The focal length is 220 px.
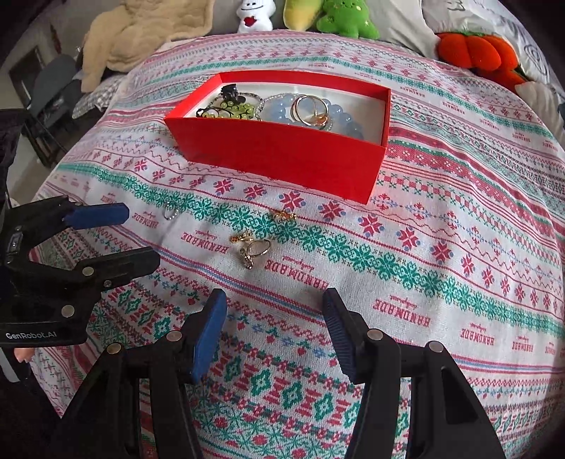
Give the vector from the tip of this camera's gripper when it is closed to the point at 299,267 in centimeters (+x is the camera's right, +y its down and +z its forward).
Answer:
(1.3, -1.9, 0.0)

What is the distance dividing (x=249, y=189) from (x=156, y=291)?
0.336 feet

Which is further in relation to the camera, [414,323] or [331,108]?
[331,108]

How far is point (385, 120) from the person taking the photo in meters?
0.126

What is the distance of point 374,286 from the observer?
11.8 centimetres

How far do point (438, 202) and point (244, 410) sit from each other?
0.637 ft

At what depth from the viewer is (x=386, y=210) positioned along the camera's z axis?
0.475 feet

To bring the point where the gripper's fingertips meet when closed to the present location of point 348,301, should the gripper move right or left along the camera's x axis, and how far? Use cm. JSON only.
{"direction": "right", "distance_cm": 4.0}

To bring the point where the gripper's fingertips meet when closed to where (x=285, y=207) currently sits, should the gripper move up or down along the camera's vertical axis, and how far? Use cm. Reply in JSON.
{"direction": "up", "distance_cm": 5.8}

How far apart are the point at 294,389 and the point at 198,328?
6.0 centimetres

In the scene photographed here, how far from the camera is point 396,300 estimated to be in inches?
4.41

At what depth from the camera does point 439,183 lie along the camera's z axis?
14.4 cm

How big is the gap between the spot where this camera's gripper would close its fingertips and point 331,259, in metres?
0.041

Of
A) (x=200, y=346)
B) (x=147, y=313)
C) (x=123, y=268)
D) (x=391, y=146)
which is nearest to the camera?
(x=200, y=346)

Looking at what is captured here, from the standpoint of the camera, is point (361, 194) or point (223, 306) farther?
point (361, 194)

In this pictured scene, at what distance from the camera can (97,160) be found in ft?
0.677

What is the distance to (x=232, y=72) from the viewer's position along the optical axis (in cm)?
17.8

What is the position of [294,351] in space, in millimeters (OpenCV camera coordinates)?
(10, 62, 107)

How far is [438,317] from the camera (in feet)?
0.333

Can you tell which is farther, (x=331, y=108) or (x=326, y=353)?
(x=331, y=108)

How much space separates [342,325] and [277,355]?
4.5 centimetres

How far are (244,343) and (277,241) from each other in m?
0.067

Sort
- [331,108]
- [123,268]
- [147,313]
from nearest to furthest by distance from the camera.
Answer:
[123,268]
[147,313]
[331,108]

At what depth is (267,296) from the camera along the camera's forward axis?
0.408 feet

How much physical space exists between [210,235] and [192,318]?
75mm

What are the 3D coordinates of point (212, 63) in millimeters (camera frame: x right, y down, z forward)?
(-129, -352, 318)

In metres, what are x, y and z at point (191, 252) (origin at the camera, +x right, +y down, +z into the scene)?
(-0.061, 0.010, 0.147)
